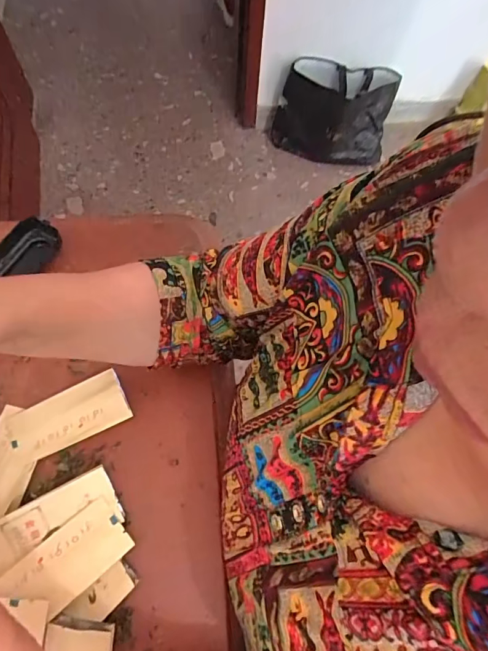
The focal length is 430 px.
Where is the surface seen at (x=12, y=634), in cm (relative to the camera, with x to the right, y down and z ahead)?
(-13.2, 17.5, 24.3)

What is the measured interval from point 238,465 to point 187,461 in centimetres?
9.5

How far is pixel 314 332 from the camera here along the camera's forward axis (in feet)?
0.90

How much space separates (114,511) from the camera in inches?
14.71

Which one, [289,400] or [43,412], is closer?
[289,400]

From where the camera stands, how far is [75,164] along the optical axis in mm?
1461

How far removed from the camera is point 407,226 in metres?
0.23

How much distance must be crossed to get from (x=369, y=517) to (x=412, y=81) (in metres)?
1.47

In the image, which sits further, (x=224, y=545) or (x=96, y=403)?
(x=96, y=403)

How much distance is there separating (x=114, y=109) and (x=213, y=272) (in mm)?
1459

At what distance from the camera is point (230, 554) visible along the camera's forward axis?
0.36m

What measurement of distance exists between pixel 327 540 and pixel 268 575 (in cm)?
6.1

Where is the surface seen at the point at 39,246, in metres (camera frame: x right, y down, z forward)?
(-0.229, -0.089, 0.479)

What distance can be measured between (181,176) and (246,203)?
0.828 feet

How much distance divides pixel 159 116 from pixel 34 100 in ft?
1.36

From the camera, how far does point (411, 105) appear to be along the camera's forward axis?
140.4 cm

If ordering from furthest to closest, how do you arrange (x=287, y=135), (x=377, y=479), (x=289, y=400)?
(x=287, y=135), (x=289, y=400), (x=377, y=479)

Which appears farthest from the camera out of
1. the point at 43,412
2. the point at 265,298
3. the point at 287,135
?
the point at 287,135

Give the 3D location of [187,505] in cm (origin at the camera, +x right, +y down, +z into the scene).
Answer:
(-5.3, 16.7, 39.8)

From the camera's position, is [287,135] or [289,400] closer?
[289,400]

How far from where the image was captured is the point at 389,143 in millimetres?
1506

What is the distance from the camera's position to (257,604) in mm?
285

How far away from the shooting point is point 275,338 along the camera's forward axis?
0.31 m
